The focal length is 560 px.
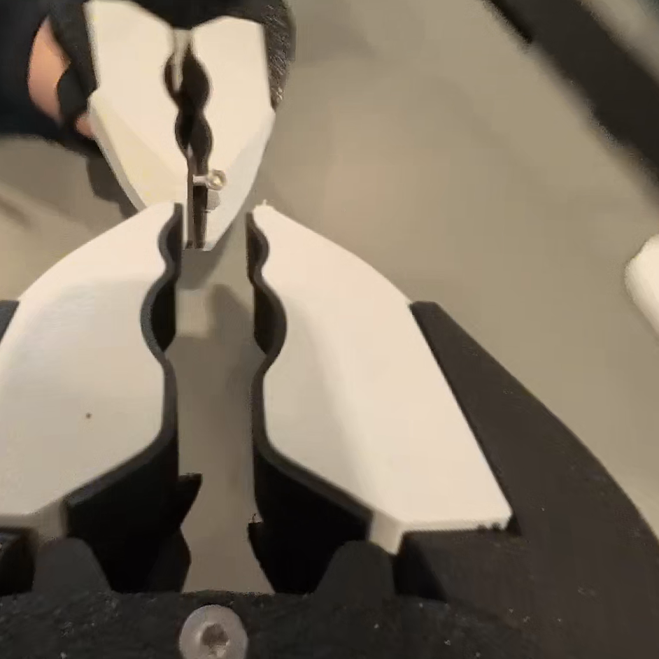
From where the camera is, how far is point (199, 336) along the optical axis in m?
0.253

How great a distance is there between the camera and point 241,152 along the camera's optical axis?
0.171 m

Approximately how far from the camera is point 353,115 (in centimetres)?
35.4

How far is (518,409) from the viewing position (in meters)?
0.084

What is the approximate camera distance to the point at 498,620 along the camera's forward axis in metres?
0.062

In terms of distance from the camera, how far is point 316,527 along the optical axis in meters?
0.074

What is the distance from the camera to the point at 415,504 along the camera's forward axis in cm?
7.0

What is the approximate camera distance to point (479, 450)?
7.7 centimetres

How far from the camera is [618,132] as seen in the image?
1.441ft

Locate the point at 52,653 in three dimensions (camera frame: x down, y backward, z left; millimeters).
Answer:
(27, -48, 24)

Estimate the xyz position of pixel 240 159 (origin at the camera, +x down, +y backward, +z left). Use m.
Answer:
(-0.054, -0.171, 0.029)
